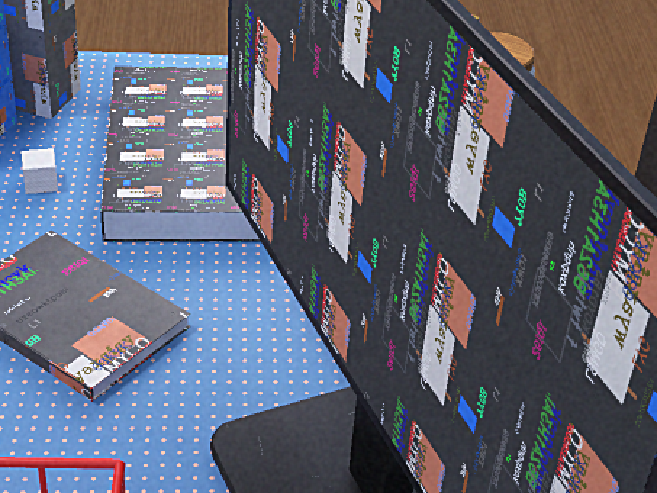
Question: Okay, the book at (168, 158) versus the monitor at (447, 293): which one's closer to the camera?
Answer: The monitor.

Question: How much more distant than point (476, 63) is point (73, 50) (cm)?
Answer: Approx. 70.4 cm.

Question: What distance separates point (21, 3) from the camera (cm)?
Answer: Approx. 125.9 cm.

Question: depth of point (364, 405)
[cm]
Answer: Approx. 89.3 cm.

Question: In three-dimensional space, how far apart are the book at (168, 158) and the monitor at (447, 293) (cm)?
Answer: Approx. 56.6 cm.

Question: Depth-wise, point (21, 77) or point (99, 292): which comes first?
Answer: Point (99, 292).

